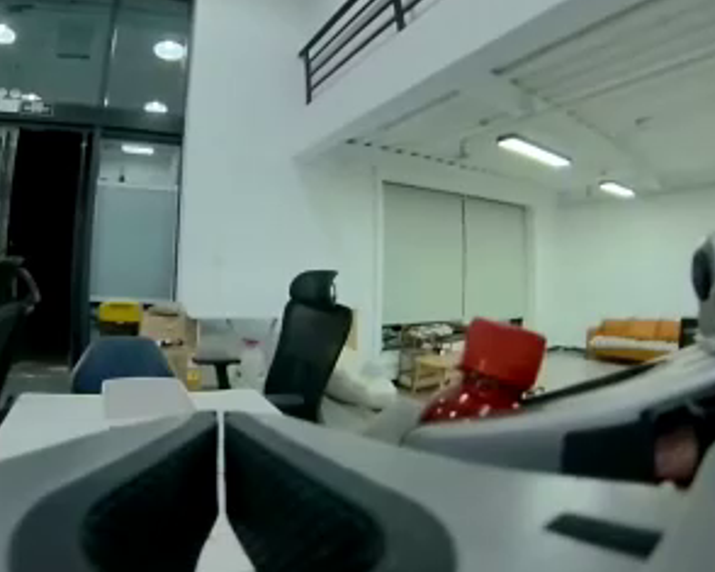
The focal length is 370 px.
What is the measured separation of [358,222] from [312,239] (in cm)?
65.1

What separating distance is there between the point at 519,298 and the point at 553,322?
102.0 cm

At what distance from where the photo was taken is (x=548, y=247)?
6.781 m

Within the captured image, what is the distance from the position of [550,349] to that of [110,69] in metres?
7.958

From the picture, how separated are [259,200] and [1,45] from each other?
3.380 meters

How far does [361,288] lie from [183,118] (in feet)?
9.056

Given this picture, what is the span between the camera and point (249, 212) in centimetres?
355.3

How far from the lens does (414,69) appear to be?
2.348 metres

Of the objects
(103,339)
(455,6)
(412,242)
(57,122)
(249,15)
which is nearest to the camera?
(103,339)

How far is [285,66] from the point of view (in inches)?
145.77

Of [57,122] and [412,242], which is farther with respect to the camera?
[412,242]

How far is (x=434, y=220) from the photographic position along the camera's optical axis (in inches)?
205.62

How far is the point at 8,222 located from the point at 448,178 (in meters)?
5.433

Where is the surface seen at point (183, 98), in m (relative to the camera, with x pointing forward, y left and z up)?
(3.319, 1.775, 2.043)

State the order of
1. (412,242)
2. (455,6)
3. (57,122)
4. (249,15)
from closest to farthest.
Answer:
(455,6) → (57,122) → (249,15) → (412,242)

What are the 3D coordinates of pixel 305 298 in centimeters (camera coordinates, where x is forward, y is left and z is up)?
(172.6, 23.8, -5.9)

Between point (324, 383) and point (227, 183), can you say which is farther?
point (227, 183)

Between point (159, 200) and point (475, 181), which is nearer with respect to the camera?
point (159, 200)

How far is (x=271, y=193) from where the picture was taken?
3675 mm

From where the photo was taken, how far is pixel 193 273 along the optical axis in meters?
3.271

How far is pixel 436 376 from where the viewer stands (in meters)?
4.228

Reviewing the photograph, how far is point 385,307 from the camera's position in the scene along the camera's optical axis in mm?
4762

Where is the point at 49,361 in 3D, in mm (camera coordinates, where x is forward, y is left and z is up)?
(2722, 2875, -858)
